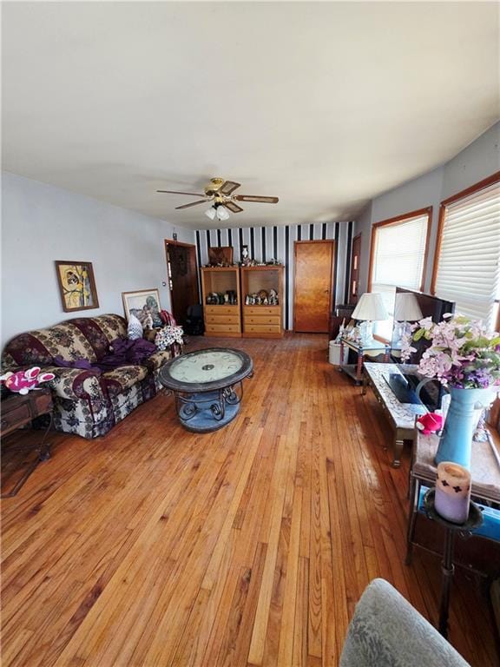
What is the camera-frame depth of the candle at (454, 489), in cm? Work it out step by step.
Edges: (454, 463), (451, 522)
Real size parallel to the image plane ≈ 20.1 cm
Size in pixels = √((454 − 451)² + (522 − 463)²) = 59 px
Focal length ≈ 260 px
Distance from the camera = focal length × real size / size in pixels = 260 × 20.1 / 59 = 88.6 cm
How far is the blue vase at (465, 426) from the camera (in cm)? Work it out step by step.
Edges: (485, 388), (468, 470)
Real size parallel to the image plane ≈ 37.9 cm
Size in pixels = √((485 − 468)² + (470 − 388)²) = 84 px
Distance from the camera = focal length × real size / size in pixels = 260 × 37.9 / 84 = 117.3 cm
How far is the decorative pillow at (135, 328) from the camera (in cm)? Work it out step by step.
Edges: (132, 313), (131, 340)
Real size parallel to the image plane ≈ 36.9 cm
Size in pixels = √((132 − 131)² + (340 − 313)²) = 27 px
Distance from the camera = focal length × real size / size in pixels = 260 × 36.9 / 27 = 355.3 cm
